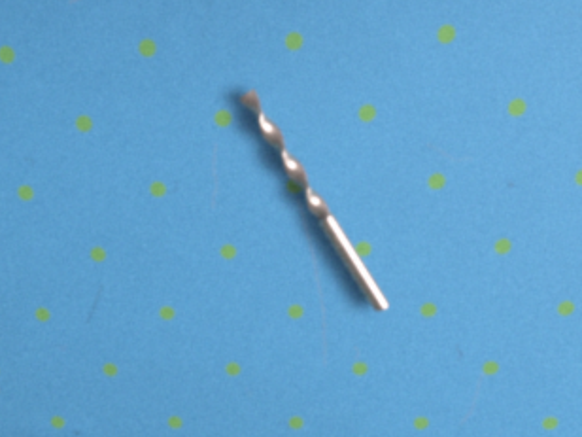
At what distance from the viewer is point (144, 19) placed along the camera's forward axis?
0.372ft

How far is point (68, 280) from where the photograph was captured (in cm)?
12.7

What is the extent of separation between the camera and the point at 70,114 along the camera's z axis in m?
0.118

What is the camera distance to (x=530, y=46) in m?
0.119

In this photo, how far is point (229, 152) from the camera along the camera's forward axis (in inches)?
4.78

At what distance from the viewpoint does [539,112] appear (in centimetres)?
12.2
